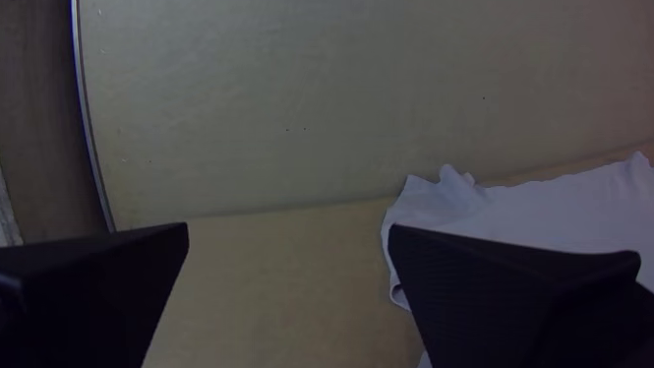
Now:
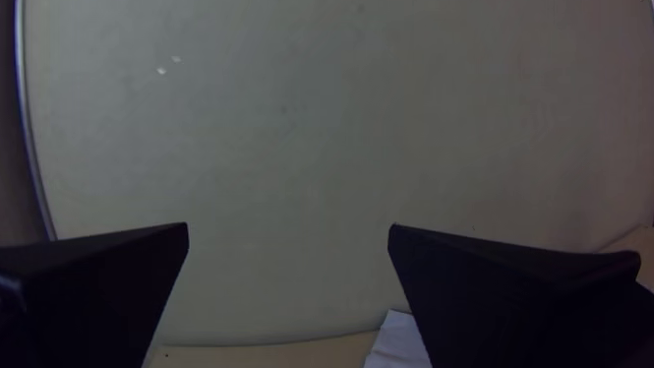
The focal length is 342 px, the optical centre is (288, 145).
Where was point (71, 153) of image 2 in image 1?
[114, 30]
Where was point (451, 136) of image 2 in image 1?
[451, 8]
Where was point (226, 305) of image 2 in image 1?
[248, 171]
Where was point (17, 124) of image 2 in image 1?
[65, 14]
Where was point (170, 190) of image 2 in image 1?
[202, 52]
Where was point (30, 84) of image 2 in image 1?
out of view
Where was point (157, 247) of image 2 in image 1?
on the gripper
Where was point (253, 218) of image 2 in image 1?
[276, 74]
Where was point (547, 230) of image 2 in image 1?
[558, 117]
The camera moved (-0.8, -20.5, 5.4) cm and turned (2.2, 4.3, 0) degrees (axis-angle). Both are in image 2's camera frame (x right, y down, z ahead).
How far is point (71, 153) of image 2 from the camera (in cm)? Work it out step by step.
In image 1: (114, 30)
Lens distortion: too large to triangulate
Estimated depth ≈ 47.4 cm
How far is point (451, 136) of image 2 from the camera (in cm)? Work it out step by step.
In image 1: (451, 8)
Lens distortion: too large to triangulate
Estimated depth ≈ 48.7 cm
